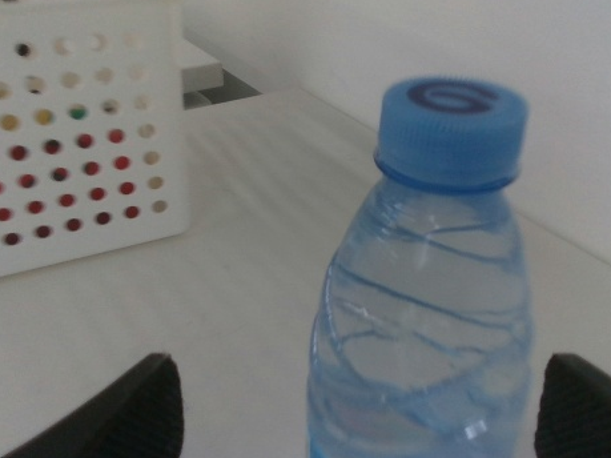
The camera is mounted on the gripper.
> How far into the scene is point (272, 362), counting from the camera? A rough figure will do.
Somewhere near 29 cm.
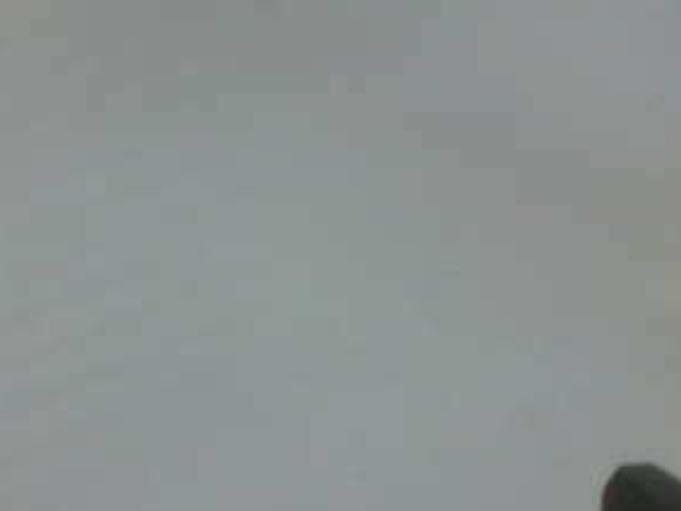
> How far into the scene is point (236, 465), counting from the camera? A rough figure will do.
Somewhere near 36 cm.
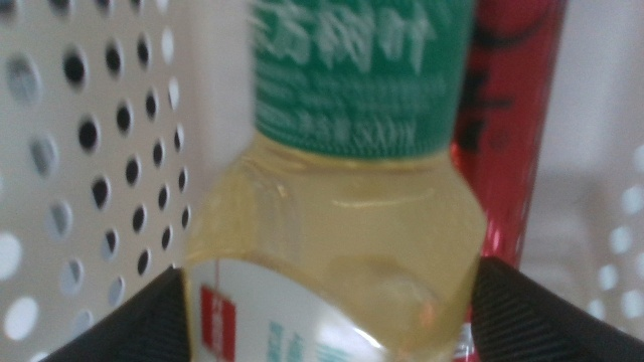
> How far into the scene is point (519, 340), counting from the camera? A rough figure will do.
Somewhere near 10 cm.
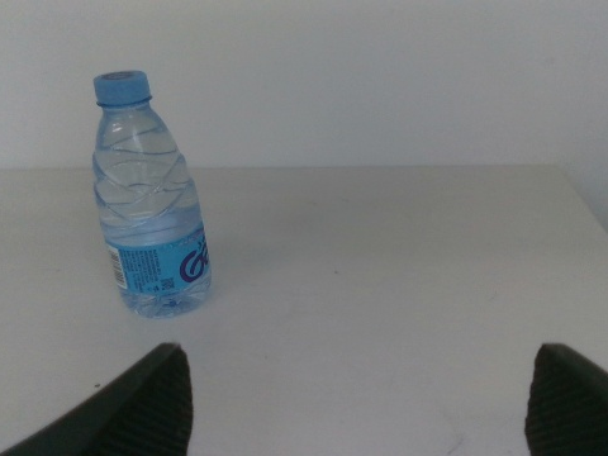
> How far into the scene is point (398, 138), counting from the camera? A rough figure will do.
Somewhere near 63 cm.
